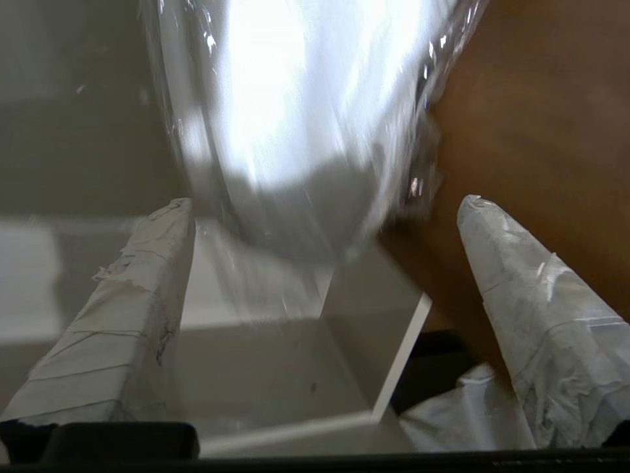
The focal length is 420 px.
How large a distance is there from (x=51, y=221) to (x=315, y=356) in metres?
0.306

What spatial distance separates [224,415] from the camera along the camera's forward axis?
0.405 m

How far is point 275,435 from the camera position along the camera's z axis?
396 mm

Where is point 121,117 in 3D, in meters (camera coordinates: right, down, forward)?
(-0.155, -0.096, 0.336)

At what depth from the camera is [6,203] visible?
34.5cm

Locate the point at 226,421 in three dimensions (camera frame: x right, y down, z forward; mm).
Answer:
(-83, 175, 400)

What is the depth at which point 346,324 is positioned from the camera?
0.493m

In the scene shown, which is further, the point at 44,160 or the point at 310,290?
the point at 310,290

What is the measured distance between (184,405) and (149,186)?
213mm

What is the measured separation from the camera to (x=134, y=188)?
0.374 metres

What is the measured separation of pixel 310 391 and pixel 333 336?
0.291 feet

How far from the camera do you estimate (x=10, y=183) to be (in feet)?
1.103

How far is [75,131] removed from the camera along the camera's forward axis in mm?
330

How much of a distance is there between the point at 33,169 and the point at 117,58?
11.5cm

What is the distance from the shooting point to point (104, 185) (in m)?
0.363

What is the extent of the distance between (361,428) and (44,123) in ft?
1.302

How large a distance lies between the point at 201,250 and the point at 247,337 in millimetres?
128

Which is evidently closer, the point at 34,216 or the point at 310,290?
the point at 34,216

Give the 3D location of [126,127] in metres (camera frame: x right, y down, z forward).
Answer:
(-0.153, -0.089, 0.342)

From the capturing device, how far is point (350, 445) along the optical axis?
41.6cm

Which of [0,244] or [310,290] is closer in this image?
[0,244]
